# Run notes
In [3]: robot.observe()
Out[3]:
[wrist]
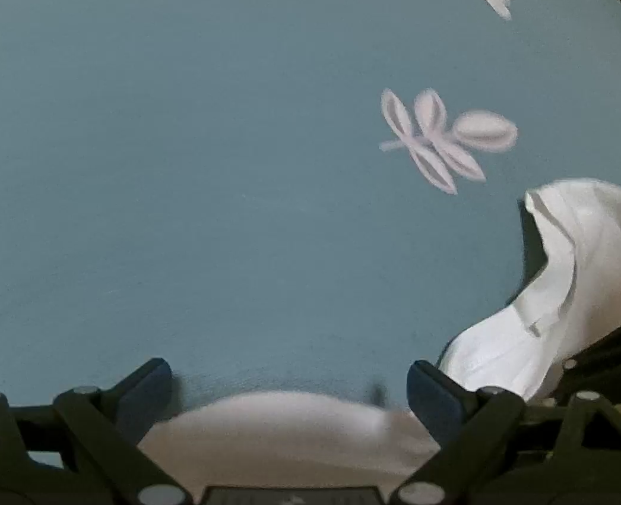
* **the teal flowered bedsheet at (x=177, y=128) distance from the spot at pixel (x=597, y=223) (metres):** 0.301
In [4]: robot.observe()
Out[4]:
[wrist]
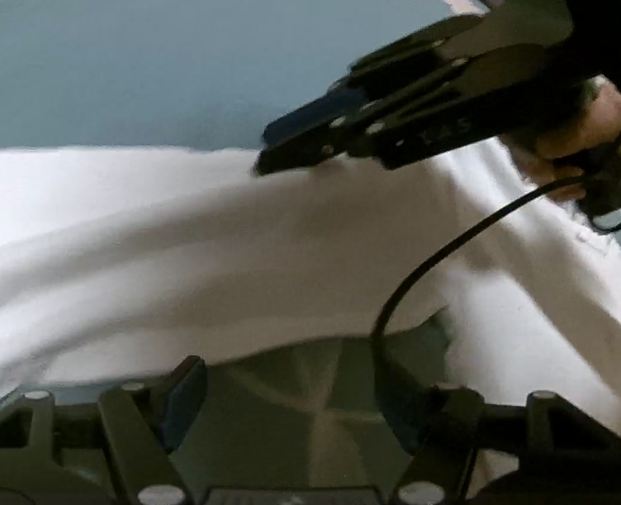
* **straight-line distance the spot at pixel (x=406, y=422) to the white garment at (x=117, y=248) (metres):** 0.142
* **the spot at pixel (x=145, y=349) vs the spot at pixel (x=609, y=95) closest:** spot at pixel (x=145, y=349)
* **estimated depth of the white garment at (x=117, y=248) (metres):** 0.185
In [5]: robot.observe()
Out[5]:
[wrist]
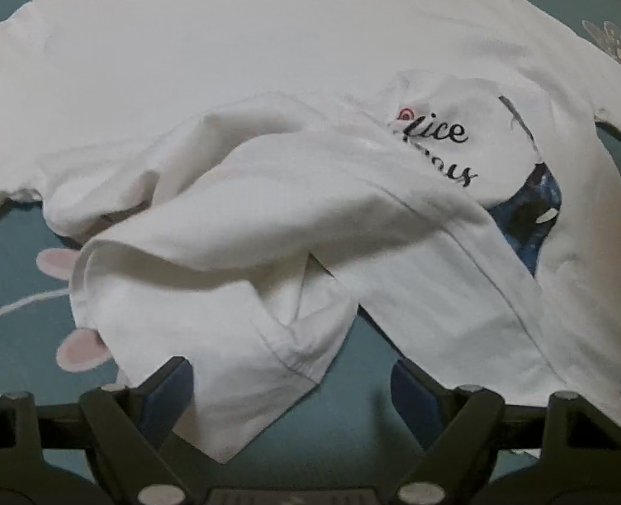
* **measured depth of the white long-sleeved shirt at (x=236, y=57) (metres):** 0.262
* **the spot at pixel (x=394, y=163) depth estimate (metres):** 0.188
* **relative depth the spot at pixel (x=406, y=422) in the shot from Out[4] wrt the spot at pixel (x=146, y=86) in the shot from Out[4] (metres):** -0.119
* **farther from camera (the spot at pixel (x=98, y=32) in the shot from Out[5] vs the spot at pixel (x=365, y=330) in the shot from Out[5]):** spot at pixel (x=98, y=32) in the shot from Out[5]
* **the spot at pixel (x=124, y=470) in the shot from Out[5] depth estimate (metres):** 0.063
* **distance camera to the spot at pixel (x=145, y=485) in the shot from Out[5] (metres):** 0.060
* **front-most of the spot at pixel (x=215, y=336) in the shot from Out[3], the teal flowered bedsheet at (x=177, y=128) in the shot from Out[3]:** spot at pixel (x=215, y=336) in the shot from Out[3]
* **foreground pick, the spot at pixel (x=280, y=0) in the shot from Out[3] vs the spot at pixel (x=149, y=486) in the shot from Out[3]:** spot at pixel (x=149, y=486) in the shot from Out[3]
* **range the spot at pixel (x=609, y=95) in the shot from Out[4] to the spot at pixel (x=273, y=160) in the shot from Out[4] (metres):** 0.203
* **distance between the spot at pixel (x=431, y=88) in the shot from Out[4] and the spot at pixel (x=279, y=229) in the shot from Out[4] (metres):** 0.107
